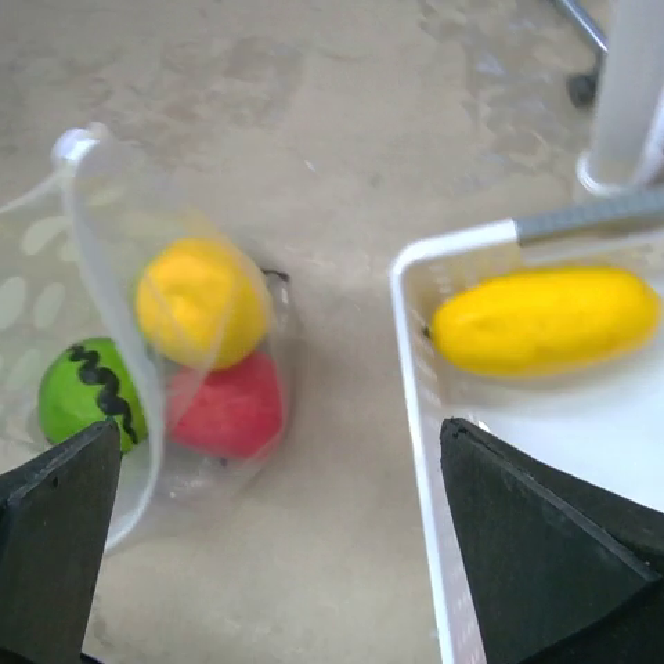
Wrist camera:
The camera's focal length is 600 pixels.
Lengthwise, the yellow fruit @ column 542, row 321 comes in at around 11.4 cm.
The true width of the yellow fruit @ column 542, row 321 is 5.5 cm.
